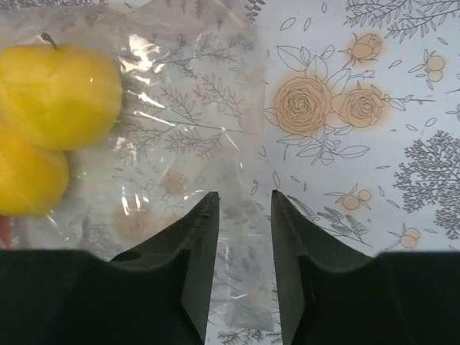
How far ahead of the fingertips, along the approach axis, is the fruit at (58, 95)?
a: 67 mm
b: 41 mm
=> a
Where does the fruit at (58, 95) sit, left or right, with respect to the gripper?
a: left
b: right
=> a
